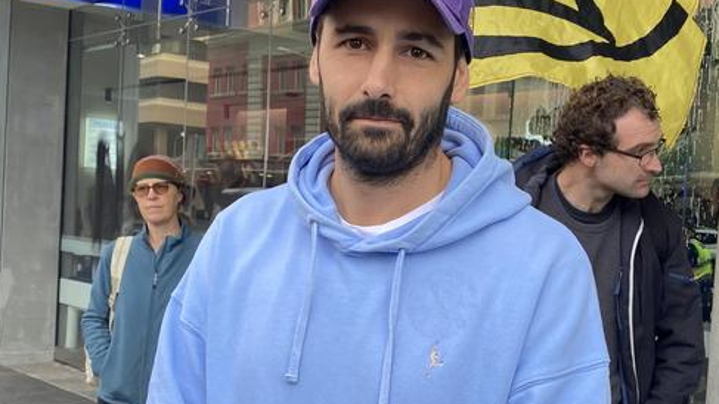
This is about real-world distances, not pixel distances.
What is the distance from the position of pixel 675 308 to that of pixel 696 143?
227cm

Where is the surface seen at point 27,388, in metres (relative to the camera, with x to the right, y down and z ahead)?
(-2.97, 1.67, 8.11)

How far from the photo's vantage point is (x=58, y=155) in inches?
368

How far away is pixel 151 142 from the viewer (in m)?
8.40

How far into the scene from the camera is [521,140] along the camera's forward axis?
18.1ft

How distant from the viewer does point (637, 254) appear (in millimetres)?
2769

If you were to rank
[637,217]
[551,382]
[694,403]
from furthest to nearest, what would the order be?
[694,403] > [637,217] > [551,382]

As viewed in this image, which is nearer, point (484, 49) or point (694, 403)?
point (484, 49)

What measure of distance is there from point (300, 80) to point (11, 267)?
13.8ft

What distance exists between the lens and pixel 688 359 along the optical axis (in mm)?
2791

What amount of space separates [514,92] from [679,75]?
1.90 metres

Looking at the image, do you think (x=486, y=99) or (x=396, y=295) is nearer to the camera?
(x=396, y=295)

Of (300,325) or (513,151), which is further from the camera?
(513,151)

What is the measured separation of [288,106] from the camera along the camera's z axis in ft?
22.4

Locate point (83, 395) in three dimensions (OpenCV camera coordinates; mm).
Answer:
(-2426, 1706, 7955)

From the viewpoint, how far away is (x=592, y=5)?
11.5 ft

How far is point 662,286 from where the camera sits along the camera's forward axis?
9.25 feet

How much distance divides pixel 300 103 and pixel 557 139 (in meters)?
3.92

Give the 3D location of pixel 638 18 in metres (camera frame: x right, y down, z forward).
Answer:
(1.14, -0.75, 3.62)

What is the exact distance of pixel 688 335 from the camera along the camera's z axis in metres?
2.80

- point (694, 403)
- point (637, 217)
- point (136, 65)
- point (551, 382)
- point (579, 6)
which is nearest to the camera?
point (551, 382)

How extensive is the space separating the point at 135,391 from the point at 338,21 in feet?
8.97

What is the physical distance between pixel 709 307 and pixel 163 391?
153 inches
